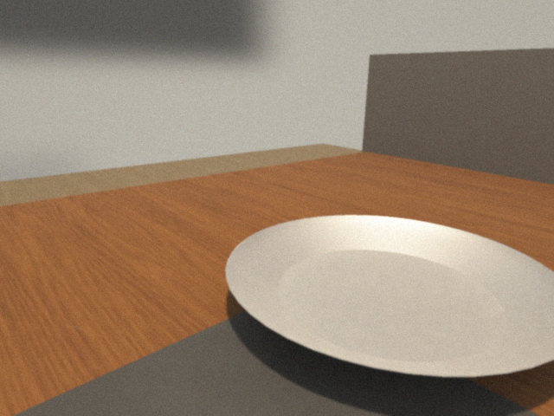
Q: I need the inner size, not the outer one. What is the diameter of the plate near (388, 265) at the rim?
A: 249 millimetres.
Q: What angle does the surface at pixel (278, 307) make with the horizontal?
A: 25°.
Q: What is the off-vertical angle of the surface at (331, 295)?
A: 90°.
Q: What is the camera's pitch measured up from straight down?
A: 73°.
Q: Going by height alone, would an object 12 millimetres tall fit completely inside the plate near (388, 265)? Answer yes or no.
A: Yes.
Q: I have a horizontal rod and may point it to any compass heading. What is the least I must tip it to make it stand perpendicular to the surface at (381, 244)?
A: 64°.
